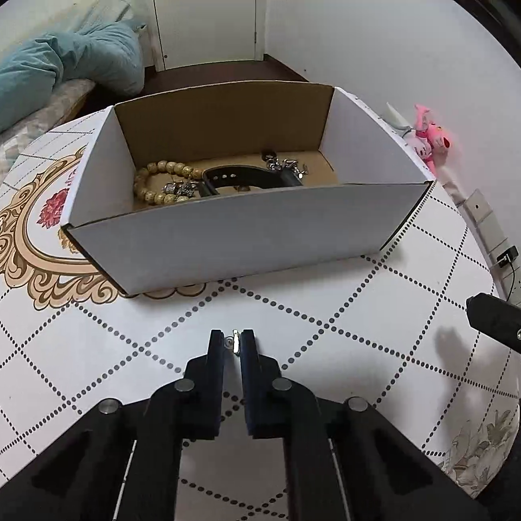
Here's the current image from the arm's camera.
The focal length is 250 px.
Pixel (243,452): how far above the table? 0.0 centimeters
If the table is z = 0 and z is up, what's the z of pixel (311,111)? 4.5 centimeters
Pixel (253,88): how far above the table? 6.5 centimeters
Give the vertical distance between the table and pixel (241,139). 1.9 centimeters
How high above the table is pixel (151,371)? 0.0 centimeters
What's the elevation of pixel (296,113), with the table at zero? 4.2 centimeters
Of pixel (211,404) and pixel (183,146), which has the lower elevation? pixel (183,146)
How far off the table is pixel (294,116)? 4.0 centimeters
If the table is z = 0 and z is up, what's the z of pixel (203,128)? 3.4 centimeters
